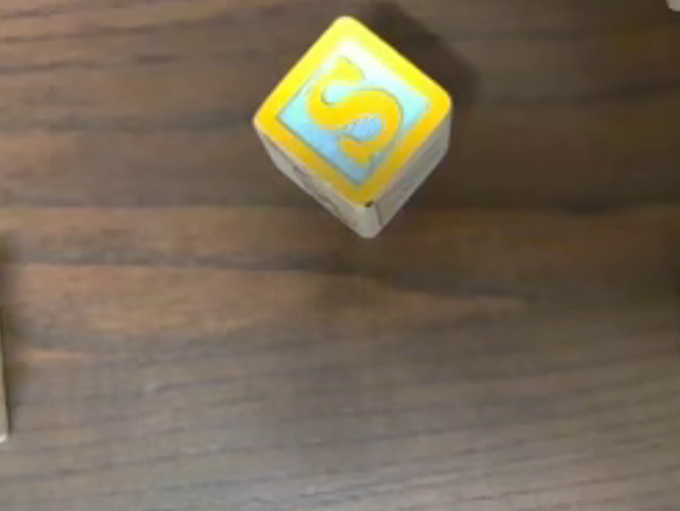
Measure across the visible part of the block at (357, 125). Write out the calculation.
Real span ≈ 3.2 cm
Opposite edges: (305, 187), (409, 65)
Span in pixels = √((409 − 305)² + (187 − 65)²) = 160 px
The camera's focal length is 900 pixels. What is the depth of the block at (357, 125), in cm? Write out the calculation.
Distance from the camera = focal length × real span / span in pixels = 900 × 3.2 / 160 = 18.0 cm
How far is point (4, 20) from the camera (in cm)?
21.5
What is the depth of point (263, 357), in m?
0.21
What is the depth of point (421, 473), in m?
0.20
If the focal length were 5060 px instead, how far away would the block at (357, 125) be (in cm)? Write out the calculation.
Distance from the camera = focal length × real span / span in pixels = 5060 × 3.2 / 160 = 101.2 cm
